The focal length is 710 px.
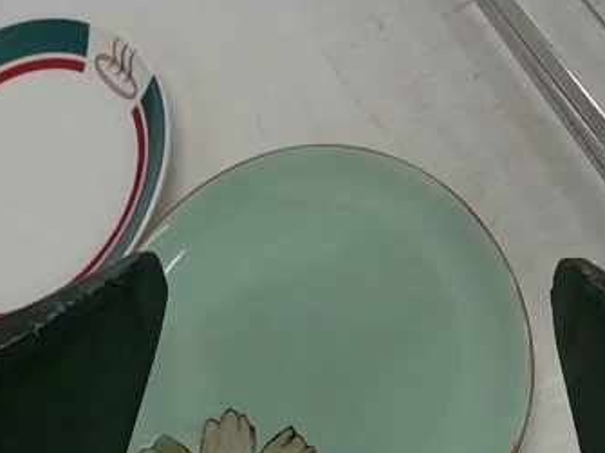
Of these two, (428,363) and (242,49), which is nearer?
(428,363)

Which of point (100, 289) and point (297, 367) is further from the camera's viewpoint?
point (297, 367)

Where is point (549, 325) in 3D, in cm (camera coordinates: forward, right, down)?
(29.8, 10.6, 4.3)

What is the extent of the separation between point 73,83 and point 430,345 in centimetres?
26.0

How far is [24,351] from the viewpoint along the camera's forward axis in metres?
0.100

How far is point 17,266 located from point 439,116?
0.237 m

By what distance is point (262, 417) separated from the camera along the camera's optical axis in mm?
320

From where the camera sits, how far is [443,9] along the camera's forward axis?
14.51 inches

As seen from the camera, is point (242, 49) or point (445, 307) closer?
point (445, 307)

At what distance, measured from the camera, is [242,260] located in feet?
1.136

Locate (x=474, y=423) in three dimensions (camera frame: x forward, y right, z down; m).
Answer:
(0.294, 0.072, 0.082)

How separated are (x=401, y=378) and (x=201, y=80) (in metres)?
0.203

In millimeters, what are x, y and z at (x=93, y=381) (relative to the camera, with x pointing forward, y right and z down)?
(121, -34, 25)

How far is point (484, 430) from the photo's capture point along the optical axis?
0.289m

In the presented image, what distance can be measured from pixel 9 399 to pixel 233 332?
24.3 cm

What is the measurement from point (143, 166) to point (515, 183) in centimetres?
19.2

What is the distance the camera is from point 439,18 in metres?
0.367

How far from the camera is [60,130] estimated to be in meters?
0.419

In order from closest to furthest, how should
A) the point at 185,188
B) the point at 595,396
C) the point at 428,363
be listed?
the point at 595,396 → the point at 428,363 → the point at 185,188

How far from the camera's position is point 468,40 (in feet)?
1.172

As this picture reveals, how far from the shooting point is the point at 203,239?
1.153ft

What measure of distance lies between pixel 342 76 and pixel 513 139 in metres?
0.099

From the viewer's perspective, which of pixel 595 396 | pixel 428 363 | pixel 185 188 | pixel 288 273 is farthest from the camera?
pixel 185 188
